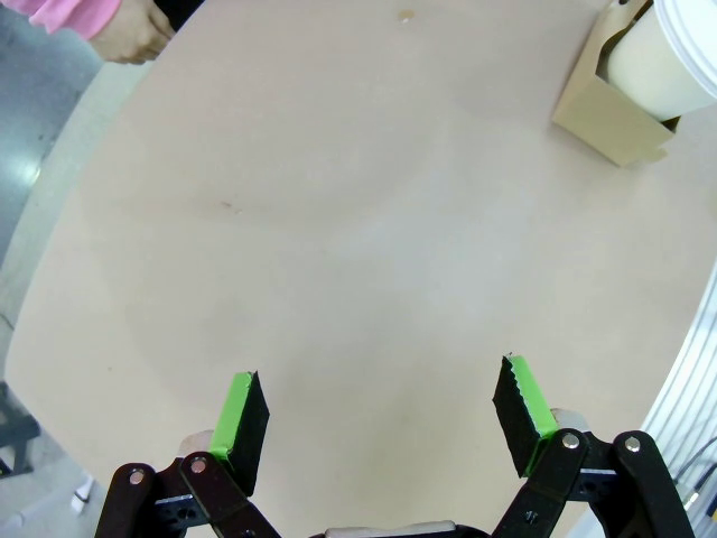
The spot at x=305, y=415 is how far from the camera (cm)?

32.5 cm

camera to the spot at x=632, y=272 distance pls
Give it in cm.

31.1 cm

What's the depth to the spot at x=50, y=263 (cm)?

34.8 cm

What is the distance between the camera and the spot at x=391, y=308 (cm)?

32.5 cm

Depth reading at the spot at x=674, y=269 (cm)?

30.8 cm

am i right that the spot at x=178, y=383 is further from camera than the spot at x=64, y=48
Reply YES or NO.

NO

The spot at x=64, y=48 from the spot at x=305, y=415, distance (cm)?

204.7 cm

